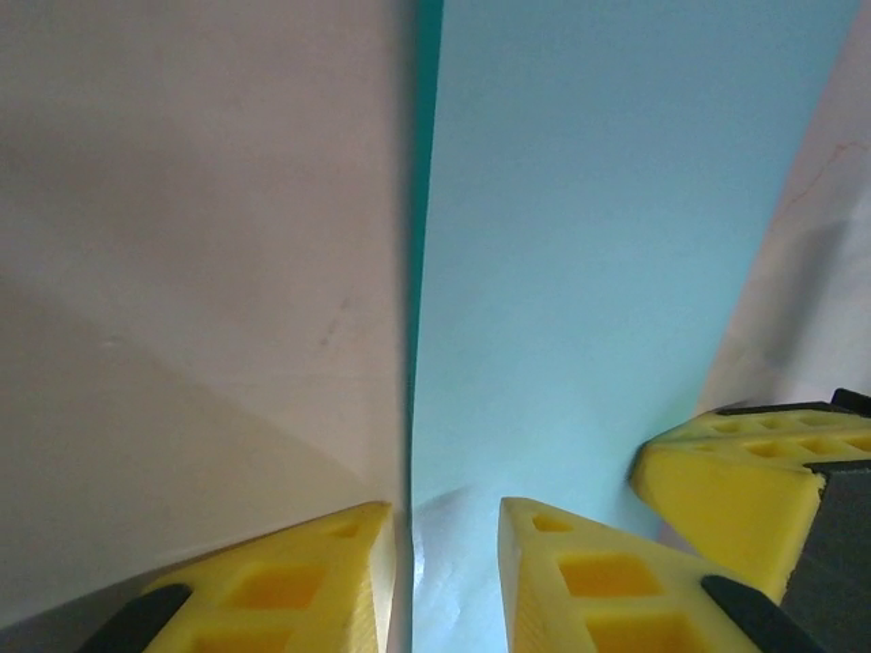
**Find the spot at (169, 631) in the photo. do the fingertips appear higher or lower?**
higher

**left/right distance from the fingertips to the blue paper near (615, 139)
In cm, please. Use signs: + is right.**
+2.6

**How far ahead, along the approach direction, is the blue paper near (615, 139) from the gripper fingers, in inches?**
0.7

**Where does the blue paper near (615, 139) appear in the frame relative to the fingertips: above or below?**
above

